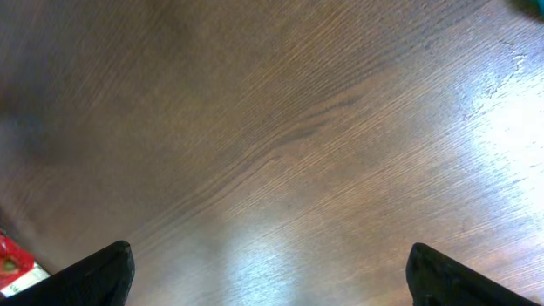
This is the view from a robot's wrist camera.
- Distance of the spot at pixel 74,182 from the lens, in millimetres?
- 384 millimetres
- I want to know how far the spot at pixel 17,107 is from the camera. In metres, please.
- 0.35 metres
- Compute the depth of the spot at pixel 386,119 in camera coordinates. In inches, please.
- 10 inches
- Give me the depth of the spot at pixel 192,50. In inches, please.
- 11 inches
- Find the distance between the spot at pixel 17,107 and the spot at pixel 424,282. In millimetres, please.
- 463 millimetres
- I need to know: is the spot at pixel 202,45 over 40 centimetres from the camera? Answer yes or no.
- no
